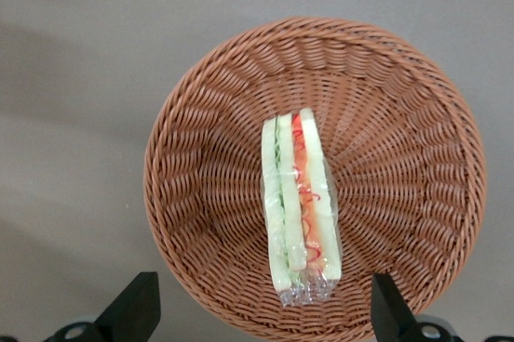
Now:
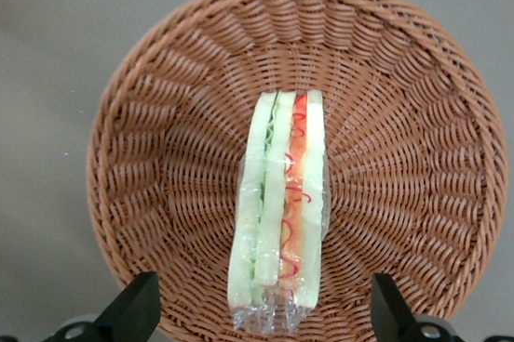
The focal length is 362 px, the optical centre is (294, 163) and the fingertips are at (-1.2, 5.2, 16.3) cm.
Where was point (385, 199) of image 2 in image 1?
[388, 180]
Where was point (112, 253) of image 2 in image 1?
[168, 251]
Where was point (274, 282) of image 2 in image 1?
[304, 266]
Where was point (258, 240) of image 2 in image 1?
[286, 237]
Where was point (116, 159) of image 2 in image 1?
[166, 175]
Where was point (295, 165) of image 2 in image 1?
[302, 174]
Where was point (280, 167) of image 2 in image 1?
[291, 178]
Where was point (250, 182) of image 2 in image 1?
[271, 195]
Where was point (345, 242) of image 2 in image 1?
[363, 222]
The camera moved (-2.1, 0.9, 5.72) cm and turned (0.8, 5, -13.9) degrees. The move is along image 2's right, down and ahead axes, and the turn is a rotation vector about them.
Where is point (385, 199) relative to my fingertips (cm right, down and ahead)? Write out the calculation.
Same point in image 1: (388, 180)
Lens distortion: small
Without the rotation = (388, 180) rotated by (-0.8, -5, 13.9) degrees = (348, 203)
Disparity in x = 348 − 385 = -37 px
Pixels from centre = 348 − 294 = 54 px
Depth = (focal length × move right − pixels from centre × move ahead) ÷ disparity = (362 × (-2.1) − 54 × 5.72) ÷ (-37) = (-760.2 − 308.88) ÷ (-37) = -1069.08 ÷ (-37) = 28.9 cm
Right of the camera = (x − centre x) × depth ÷ focal length = (385 − 294) × 28.9 ÷ 362 = 7.3 cm
Down from the camera = (y − centre y) × depth ÷ focal length = (199 − 163) × 28.9 ÷ 362 = 2.9 cm
From the fingertips = (right, down, depth) − fingertips = (7.3, 2.9, 28.9) − (-1.2, 5.2, 16.3) = (8.5, -2.3, 12.6) cm
Between the fingers? no
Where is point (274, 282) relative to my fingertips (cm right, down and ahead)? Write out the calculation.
Same point in image 1: (304, 266)
Lens distortion: small
Without the rotation = (304, 266) rotated by (-0.8, -5, 13.9) degrees = (247, 267)
Disparity in x = 247 − 274 = -27 px
Pixels from centre = 247 − 294 = -47 px
Depth = (focal length × move right − pixels from centre × move ahead) ÷ disparity = (362 × (-2.1) − (-47) × 5.72) ÷ (-27) = (-760.2 − (-268.84)) ÷ (-27) = -491.36 ÷ (-27) = 18.2 cm
Right of the camera = (x − centre x) × depth ÷ focal length = (274 − 294) × 18.2 ÷ 362 = -1.0 cm
Down from the camera = (y − centre y) × depth ÷ focal length = (282 − 163) × 18.2 ÷ 362 = 6.0 cm
From the fingertips = (right, down, depth) − fingertips = (-1.0, 6.0, 18.2) − (-1.2, 5.2, 16.3) = (0.2, 0.8, 1.9) cm
Between the fingers? no
